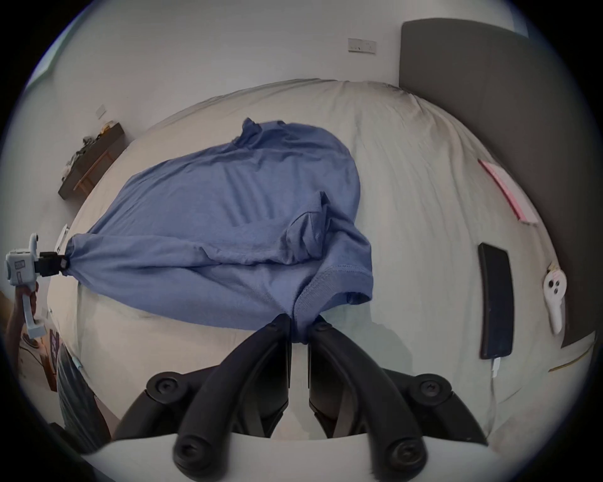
| further back: pixel (444, 145) or pixel (204, 286) | pixel (444, 145) |
| further back: pixel (213, 254) or pixel (426, 175) | pixel (426, 175) |
| further back: pixel (181, 238) or pixel (345, 324) | pixel (181, 238) |
| pixel (213, 254) distance from pixel (181, 238) | 3 in |
| pixel (169, 162) depth estimate | 14 in |
